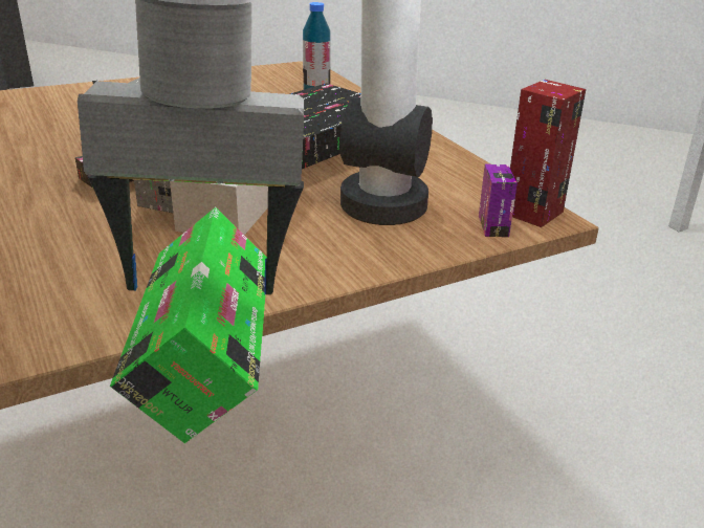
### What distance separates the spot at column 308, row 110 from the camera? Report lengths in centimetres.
132 cm

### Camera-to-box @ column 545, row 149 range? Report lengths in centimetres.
100 cm

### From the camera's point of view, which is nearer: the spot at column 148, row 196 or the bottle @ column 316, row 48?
the spot at column 148, row 196

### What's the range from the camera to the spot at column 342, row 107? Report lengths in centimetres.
134 cm

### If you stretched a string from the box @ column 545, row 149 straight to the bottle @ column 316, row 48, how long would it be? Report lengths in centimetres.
69 cm

